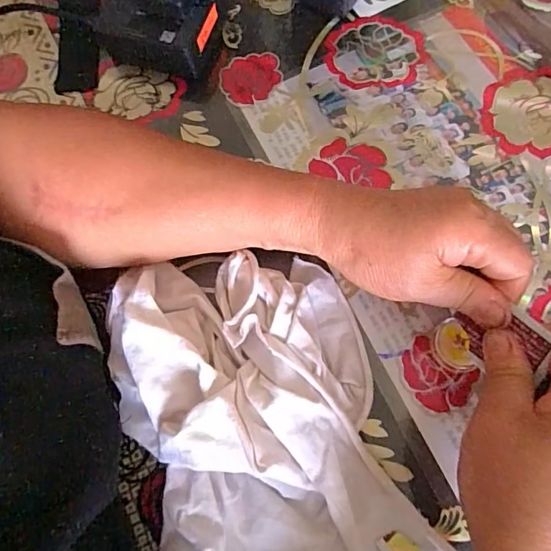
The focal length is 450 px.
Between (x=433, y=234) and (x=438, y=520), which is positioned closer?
(x=433, y=234)

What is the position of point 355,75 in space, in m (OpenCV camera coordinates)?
(0.060, -0.151, 0.327)

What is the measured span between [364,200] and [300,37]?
0.619 ft

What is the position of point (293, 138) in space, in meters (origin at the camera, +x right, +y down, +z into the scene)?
(0.013, -0.100, 0.318)

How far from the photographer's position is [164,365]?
0.818ft

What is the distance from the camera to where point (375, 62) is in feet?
1.075

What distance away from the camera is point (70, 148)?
24.4 cm

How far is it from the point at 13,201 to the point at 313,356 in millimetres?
180

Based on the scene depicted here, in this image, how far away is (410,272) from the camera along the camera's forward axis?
0.704 feet

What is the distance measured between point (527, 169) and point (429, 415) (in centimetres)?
17.7

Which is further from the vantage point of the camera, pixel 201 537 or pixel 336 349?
pixel 336 349

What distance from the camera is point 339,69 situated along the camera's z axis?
33.0 centimetres

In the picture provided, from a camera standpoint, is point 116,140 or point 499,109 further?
point 499,109

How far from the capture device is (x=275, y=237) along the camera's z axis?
0.245m

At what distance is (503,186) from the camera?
0.969 ft

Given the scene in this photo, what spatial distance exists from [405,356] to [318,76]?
0.699ft

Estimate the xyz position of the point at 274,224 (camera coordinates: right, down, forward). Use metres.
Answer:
(0.000, -0.028, 0.239)

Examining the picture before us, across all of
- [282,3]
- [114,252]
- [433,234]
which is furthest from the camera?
[282,3]

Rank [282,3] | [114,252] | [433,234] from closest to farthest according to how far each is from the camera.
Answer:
[433,234] < [114,252] < [282,3]

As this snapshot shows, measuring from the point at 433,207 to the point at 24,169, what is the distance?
21.3cm

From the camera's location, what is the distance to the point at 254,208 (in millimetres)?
237

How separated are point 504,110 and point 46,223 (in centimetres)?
30.8

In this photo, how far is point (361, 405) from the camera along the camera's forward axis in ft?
0.854
